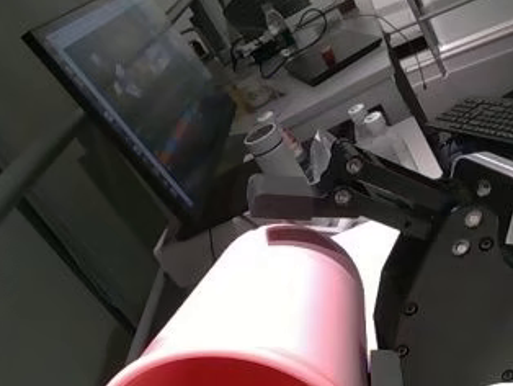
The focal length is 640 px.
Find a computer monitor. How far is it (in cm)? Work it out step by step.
Pixel: (113, 51)
Endpoints: (80, 9), (215, 166)
Span in the image = sqrt((215 - 80)^2 + (166 - 9)^2) = 207 px
Actual span: about 35.9 cm
Distance from the camera = focal length * actual span / span in the image = 640 * 35.9 / 207 = 111.0 cm
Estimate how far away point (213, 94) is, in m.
1.464
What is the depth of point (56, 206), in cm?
140.3
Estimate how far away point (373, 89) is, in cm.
151.9
